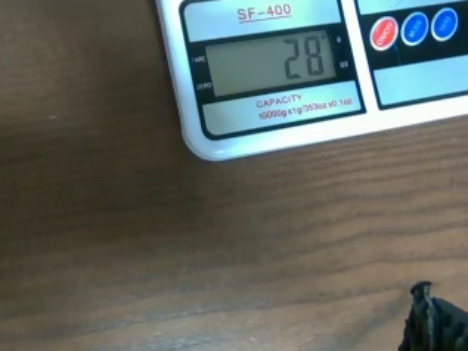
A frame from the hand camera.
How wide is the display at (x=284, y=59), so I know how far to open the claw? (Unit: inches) Somewhere near 0.8 in.
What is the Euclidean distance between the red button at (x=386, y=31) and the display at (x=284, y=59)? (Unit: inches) Looks like 1.8 in.
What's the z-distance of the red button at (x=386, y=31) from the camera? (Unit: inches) I'd estimate 7.8 in.
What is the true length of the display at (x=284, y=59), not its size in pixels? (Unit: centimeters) Roughly 5.1 cm.
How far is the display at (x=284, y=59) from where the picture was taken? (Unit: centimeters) I'd say 18.9 cm.
